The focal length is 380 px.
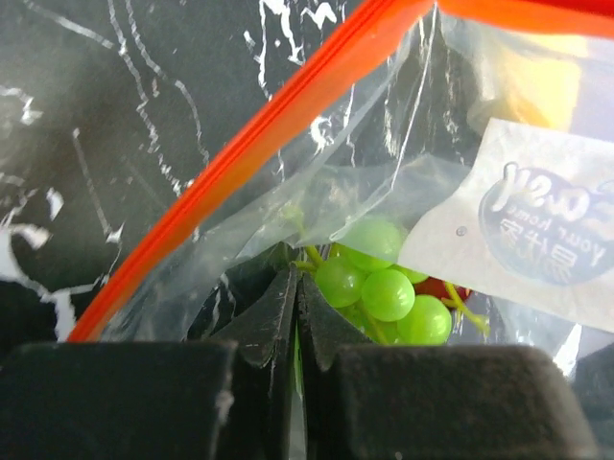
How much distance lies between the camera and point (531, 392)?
0.102 feet

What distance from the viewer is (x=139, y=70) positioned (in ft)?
0.32

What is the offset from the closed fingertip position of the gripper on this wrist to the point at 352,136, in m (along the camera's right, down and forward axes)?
(0.027, -0.065, 0.033)

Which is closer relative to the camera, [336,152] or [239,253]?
[239,253]

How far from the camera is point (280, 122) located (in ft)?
0.46

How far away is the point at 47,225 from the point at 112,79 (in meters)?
0.04

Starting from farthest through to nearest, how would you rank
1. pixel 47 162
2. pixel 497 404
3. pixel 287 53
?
pixel 287 53 → pixel 47 162 → pixel 497 404

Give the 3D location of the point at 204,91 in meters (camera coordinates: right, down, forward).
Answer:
(-0.029, -0.043, 0.115)

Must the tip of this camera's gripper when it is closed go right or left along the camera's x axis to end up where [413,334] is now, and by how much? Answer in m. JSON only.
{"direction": "right", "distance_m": 0.045}

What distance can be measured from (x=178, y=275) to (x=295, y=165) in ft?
0.22

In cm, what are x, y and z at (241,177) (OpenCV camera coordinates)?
(-2.0, -1.9, 13.0)

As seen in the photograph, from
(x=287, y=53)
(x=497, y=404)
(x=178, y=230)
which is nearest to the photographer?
(x=497, y=404)

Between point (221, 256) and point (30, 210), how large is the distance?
0.06 metres

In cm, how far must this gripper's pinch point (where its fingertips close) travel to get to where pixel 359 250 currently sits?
2.8

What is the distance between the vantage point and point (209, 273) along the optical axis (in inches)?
4.83

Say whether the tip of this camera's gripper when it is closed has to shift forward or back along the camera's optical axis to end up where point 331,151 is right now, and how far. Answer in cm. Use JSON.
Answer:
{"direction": "forward", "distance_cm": 2.0}

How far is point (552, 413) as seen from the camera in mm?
30

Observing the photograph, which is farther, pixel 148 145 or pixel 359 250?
pixel 359 250

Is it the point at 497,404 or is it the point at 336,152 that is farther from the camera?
the point at 336,152

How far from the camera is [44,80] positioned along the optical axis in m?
0.08

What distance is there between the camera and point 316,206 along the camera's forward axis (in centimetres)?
16.0

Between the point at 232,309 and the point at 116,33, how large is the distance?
89 millimetres

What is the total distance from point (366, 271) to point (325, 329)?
0.224 feet

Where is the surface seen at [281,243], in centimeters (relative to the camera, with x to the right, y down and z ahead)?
(-0.7, 0.4, 14.8)

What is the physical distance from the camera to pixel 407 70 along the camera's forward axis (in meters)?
0.22

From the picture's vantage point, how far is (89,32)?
0.289 feet
